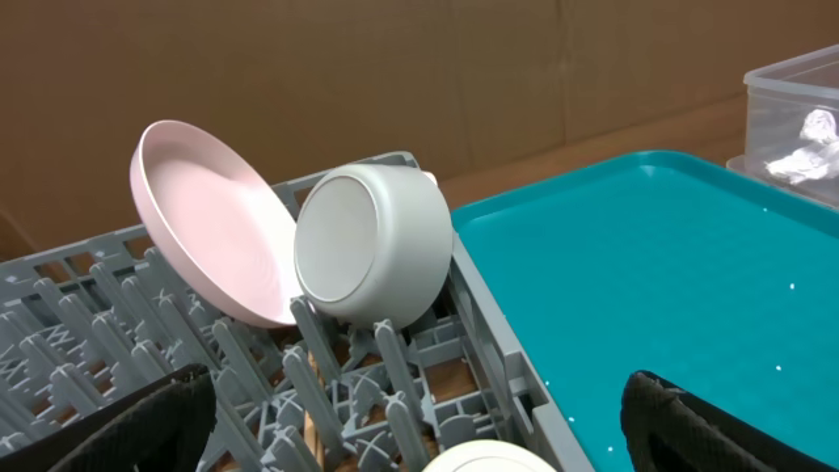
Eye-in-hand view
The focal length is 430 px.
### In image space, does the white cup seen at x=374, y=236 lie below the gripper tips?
No.

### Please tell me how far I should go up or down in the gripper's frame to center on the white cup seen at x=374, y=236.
It's 3.5 centimeters down in the gripper's frame.

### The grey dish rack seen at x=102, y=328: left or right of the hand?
The answer is left.

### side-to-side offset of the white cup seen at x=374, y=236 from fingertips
Approximately 2.6 centimeters left.

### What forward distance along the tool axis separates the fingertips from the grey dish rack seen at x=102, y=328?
Something like 18.0 centimeters.

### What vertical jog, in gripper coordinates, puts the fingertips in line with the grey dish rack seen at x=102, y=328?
Shift 12.7 centimeters down.

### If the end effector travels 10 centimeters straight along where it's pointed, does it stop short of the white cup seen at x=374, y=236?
Yes.

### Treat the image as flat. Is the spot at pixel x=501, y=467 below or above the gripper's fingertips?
The spot at pixel x=501, y=467 appears below the gripper's fingertips in the image.

